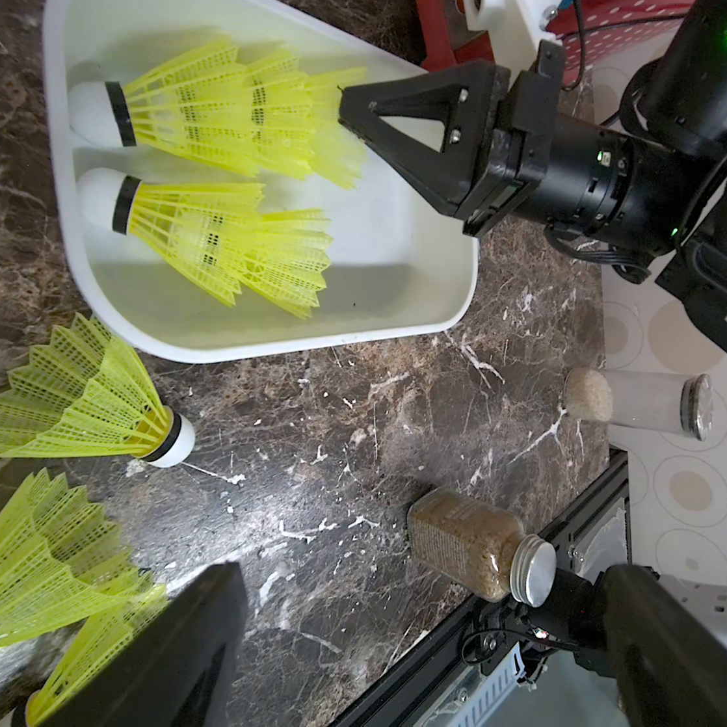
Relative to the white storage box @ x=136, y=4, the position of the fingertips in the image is lower.
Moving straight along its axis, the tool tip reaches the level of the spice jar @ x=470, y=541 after 6.4 in.
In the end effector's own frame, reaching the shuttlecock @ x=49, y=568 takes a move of 5.6 in to the left, 2.4 in down and 1.9 in forward.
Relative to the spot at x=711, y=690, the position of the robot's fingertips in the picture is higher.
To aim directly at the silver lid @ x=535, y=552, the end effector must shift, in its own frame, down.
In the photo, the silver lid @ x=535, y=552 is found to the right of the gripper.
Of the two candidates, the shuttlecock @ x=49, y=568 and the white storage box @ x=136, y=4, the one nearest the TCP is the shuttlecock.
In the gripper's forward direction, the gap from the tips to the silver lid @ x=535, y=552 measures 5.8 in.
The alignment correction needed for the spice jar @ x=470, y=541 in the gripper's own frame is 1.4 in to the right and 7.3 in down.
